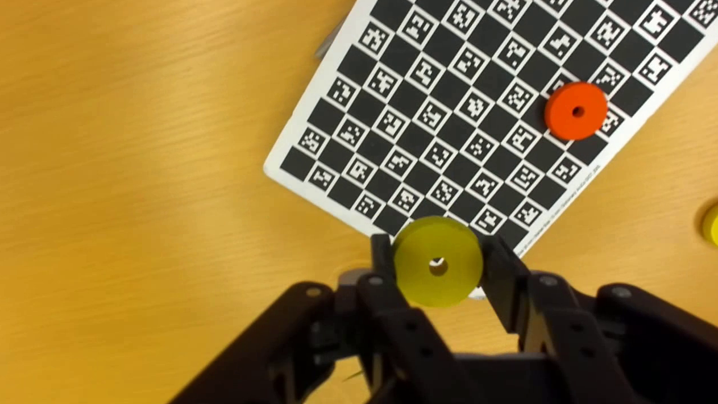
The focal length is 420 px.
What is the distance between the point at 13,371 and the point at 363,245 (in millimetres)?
397

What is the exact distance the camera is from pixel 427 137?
11.32 inches

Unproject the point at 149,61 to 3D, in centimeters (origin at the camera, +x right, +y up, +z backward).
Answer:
(-15.5, 10.4, -30.9)

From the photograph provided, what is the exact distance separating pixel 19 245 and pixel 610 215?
49.6 cm

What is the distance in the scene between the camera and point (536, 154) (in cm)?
28.7

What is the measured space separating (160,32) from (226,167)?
0.11m

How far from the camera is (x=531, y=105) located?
275mm

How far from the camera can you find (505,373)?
9.0cm

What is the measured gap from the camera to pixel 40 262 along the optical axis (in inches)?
15.02

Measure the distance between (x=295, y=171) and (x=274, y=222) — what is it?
0.191ft

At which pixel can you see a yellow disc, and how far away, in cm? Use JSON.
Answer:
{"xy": [439, 239], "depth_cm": 16.0}

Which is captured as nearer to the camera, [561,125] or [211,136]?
[561,125]

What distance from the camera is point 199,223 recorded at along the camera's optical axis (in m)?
0.35

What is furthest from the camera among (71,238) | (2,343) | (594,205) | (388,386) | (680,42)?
(2,343)

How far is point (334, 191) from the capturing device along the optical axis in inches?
12.04

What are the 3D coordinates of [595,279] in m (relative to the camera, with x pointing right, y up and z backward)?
(0.183, -0.061, -0.322)

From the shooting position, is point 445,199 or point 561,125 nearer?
point 561,125

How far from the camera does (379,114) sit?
0.931ft
